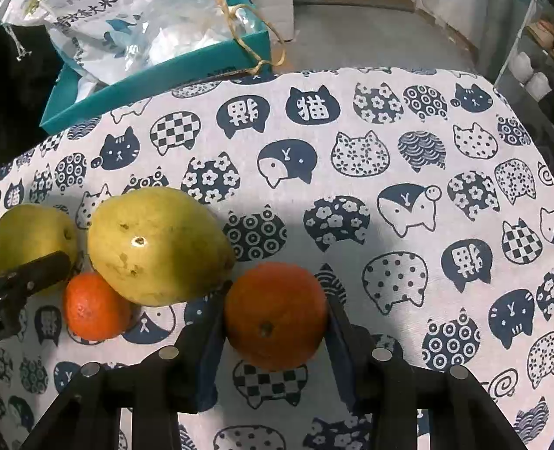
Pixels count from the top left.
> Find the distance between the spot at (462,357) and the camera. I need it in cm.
I'd say 11.8 cm.
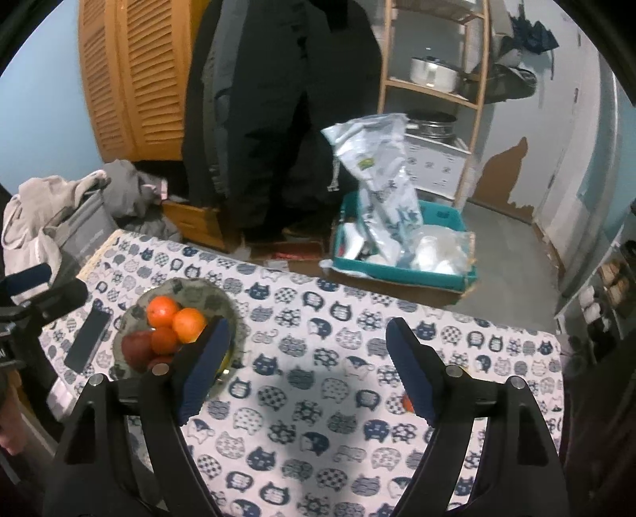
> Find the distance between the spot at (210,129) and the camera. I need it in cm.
I'd say 52.1 cm.
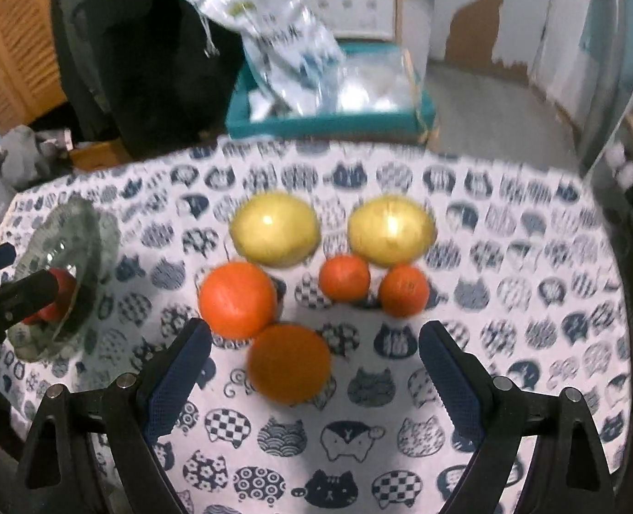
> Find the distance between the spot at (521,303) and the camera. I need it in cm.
I'd say 23.5 cm.
